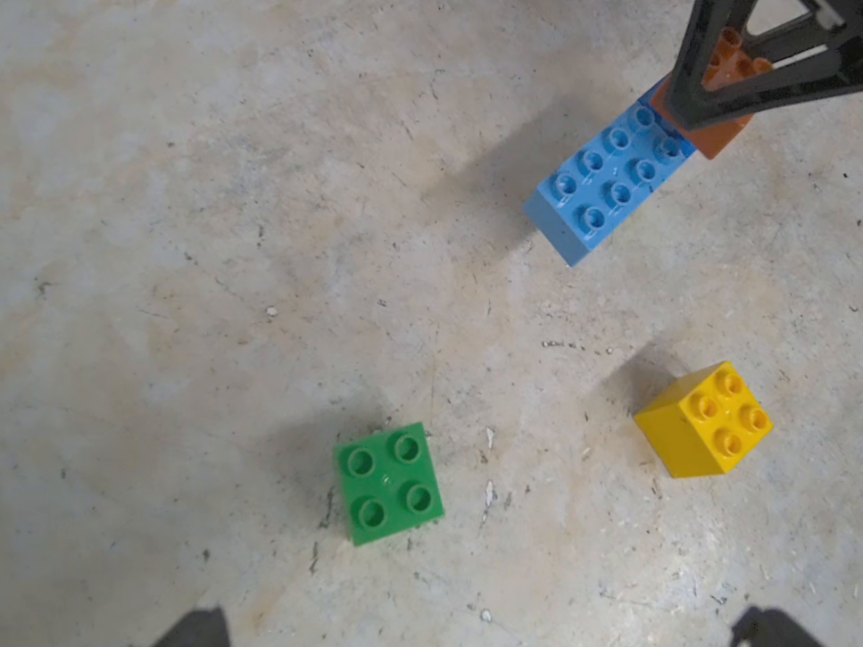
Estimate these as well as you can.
- Distance of the yellow brick seen at (701, 418) from the lens, in inches? Round it.
- 9 in
- Still short of the loose green brick seen at (389, 481) after the jaws advance 2 in straight ahead? Reply YES or NO.
- YES
- From the jaws, how far left or right is the yellow brick seen at (701, 418), in inches? Round it.
- 4 in to the right
